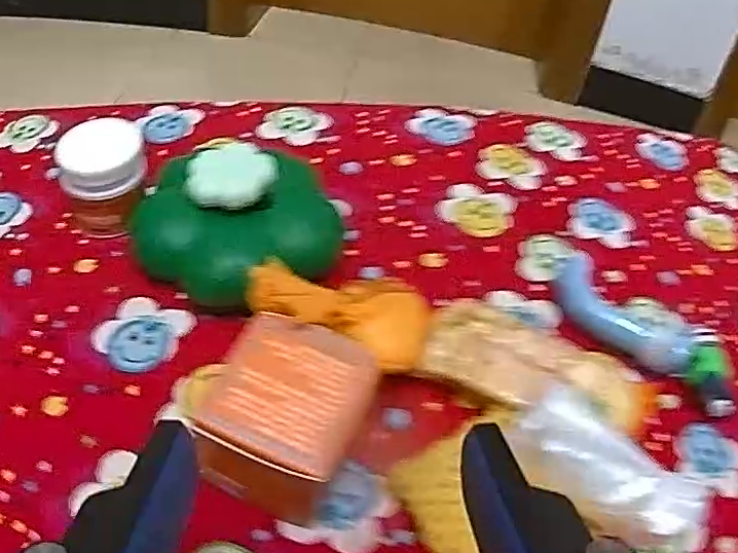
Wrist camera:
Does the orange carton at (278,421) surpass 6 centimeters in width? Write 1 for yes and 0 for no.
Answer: 0
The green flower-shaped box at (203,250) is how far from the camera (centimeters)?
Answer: 25.6 centimeters
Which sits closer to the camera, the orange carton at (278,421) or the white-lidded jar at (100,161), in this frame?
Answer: the orange carton
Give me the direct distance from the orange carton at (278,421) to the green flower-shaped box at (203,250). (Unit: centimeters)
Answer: 9.9 centimeters
